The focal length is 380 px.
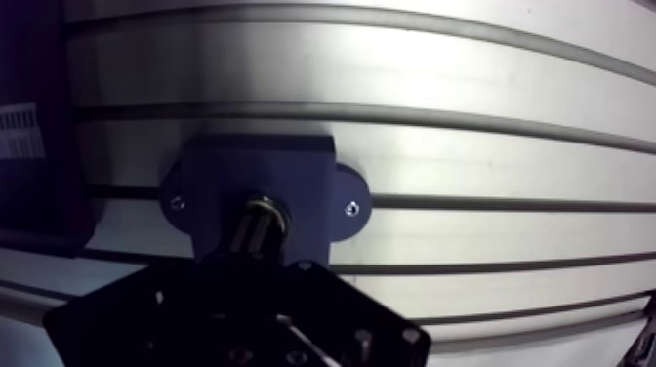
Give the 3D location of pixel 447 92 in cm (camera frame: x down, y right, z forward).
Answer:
(-5.3, 6.4, 18.2)

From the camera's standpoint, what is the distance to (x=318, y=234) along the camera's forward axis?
0.189 meters

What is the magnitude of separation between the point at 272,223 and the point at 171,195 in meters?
0.067

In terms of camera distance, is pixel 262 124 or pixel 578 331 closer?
pixel 262 124

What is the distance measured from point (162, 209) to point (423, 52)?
16.4 centimetres

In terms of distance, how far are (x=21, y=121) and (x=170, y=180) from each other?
11.1cm

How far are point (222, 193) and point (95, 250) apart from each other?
13.1 cm

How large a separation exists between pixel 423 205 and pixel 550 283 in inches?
5.41

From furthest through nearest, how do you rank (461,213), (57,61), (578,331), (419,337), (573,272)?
(578,331) > (573,272) > (461,213) > (57,61) > (419,337)

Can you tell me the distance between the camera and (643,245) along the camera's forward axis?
0.237 metres

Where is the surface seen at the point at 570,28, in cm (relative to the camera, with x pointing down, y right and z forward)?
(-9.3, 13.9, 16.3)

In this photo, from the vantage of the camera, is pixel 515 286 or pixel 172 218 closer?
pixel 172 218

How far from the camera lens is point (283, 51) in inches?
6.76

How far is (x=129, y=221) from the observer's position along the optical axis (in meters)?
0.215

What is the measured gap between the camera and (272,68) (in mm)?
176

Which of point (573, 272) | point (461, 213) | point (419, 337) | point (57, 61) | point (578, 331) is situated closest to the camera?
point (419, 337)

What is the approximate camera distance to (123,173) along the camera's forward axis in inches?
7.83

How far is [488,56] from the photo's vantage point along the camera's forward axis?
173 mm

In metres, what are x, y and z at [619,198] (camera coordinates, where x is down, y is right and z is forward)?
(0.004, 0.220, 0.215)

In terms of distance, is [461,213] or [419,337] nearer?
[419,337]

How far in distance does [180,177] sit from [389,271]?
0.142 metres

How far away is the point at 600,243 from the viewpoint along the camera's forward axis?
232 mm

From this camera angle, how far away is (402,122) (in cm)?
19.3
